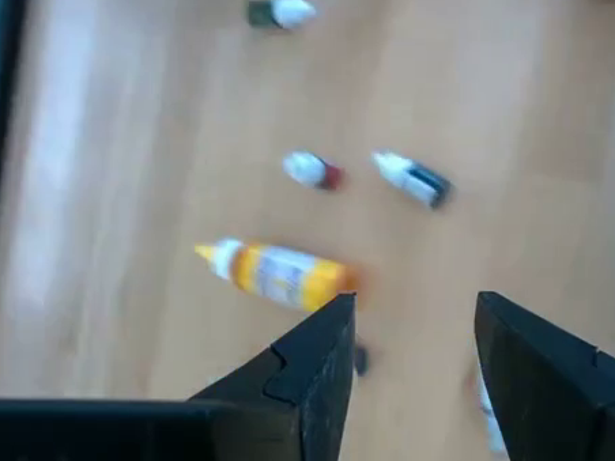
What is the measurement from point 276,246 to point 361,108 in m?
0.11

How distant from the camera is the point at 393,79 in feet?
0.93

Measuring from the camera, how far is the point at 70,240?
1.373ft

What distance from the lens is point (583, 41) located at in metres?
0.23

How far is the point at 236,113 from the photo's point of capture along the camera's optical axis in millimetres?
341

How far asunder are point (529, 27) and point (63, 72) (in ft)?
1.33

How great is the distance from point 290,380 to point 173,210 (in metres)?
0.32

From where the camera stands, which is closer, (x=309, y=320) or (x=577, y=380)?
(x=577, y=380)

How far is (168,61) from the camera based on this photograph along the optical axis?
0.38m

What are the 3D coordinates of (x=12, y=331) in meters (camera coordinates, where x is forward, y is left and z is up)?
(0.446, 0.274, -0.095)

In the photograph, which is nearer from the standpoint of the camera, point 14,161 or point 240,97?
point 240,97

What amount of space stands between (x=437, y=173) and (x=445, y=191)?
1.6 cm

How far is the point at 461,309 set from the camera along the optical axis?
0.25 metres

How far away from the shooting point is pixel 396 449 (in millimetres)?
266

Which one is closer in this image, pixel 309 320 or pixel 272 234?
pixel 309 320

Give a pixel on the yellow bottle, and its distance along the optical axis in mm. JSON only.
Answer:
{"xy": [279, 274], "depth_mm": 276}

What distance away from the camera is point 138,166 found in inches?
15.17

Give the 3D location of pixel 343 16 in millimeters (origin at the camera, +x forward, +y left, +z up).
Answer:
(303, -25, 147)
